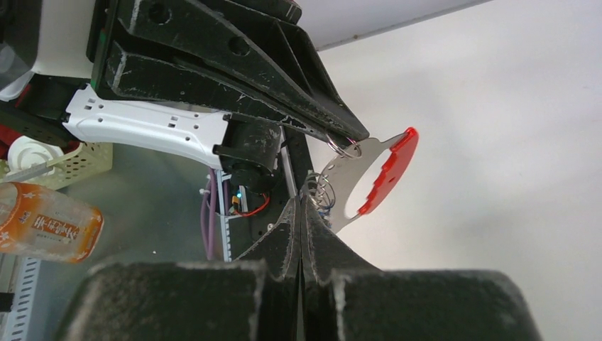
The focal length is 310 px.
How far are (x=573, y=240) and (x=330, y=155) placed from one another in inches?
13.71

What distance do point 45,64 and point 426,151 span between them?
46.8 cm

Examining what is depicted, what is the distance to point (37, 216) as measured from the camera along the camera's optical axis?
41.7 centimetres

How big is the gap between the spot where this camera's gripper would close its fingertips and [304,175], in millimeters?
359

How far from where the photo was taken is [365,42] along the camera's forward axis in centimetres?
60.5

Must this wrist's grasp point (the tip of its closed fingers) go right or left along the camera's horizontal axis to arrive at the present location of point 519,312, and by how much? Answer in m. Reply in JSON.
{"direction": "right", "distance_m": 0.023}

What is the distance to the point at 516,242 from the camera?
0.40 m

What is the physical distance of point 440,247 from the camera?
0.42m

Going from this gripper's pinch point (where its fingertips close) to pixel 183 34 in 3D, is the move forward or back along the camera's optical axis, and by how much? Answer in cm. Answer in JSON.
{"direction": "back", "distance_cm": 2.8}

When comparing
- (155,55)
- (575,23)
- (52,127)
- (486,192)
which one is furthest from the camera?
(575,23)

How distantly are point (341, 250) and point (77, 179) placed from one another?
66.0 cm

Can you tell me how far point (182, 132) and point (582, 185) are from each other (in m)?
0.54

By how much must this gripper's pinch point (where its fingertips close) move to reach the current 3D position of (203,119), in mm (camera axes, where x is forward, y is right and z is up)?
(235, -124, 81)

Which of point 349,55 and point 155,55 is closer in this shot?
point 155,55

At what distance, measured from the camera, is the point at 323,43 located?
67.2 cm

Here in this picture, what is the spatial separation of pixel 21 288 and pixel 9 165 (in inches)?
8.88

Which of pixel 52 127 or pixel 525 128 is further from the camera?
pixel 525 128

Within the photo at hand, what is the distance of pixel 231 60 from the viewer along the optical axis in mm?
135

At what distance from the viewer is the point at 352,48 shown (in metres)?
0.60

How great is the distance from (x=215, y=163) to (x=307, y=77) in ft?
0.81

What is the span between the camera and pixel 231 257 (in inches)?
18.23

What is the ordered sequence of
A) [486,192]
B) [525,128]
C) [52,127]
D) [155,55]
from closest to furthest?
[155,55] → [52,127] → [486,192] → [525,128]

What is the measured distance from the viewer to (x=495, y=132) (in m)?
0.47

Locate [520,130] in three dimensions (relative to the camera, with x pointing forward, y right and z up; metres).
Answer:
(0.468, 0.335, 0.062)

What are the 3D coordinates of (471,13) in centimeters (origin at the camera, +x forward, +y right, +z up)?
(58.3, 32.2, 30.1)

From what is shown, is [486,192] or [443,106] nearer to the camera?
[486,192]

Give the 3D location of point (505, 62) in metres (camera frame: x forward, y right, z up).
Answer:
(0.523, 0.349, 0.186)
